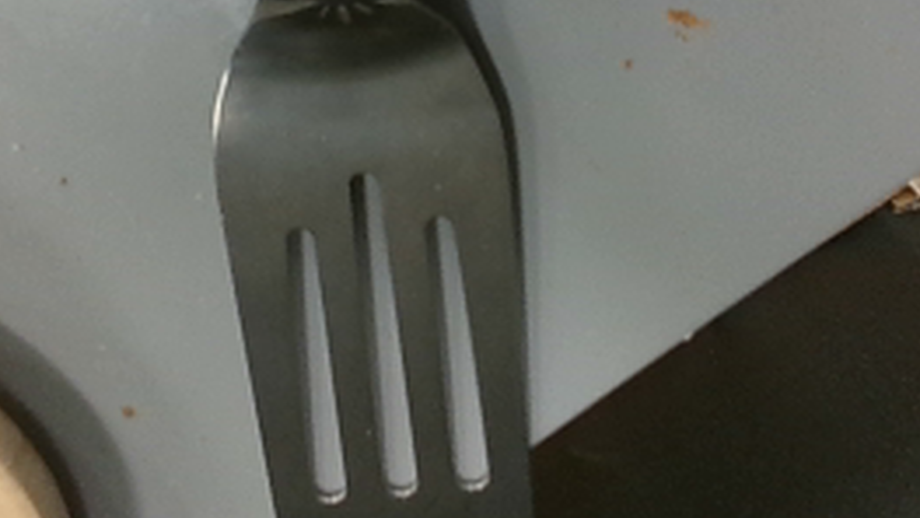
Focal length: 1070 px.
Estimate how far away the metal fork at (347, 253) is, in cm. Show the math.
Physical span ~ 4.2 cm
Opposite edges: (233, 270), (514, 230)
Span in pixels = sqrt((514 - 233)**2 + (270 - 230)**2) = 284 px
Depth = focal length * physical span / span in pixels = 1070 * 4.2 / 284 = 15.8 cm
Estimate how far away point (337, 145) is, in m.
0.152
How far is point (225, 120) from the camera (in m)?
0.151
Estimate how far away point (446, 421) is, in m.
0.171
